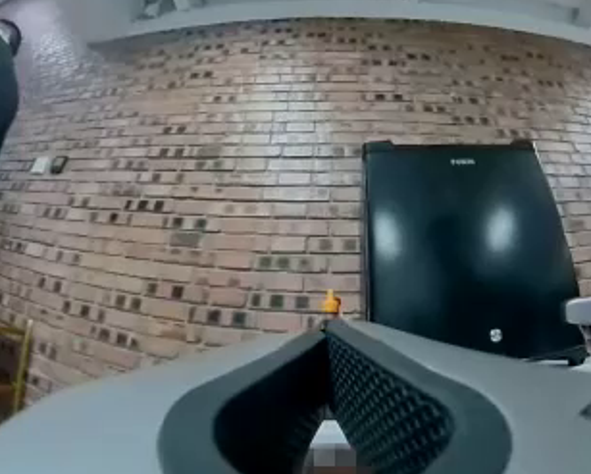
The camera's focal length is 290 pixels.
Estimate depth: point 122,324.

35.5 in.

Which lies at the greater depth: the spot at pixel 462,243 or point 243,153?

Point 243,153.

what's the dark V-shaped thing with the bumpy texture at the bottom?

the gripper's jaws

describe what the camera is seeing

A gripper's view of a brick wall with a glossy black, fridge-like unit on the right and a small orange-tipped object in front of the wall.

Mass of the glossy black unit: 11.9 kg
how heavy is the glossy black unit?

It has a mass of 11.9 kg.

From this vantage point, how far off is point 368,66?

47.0 in.

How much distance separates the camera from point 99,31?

61.3 in.

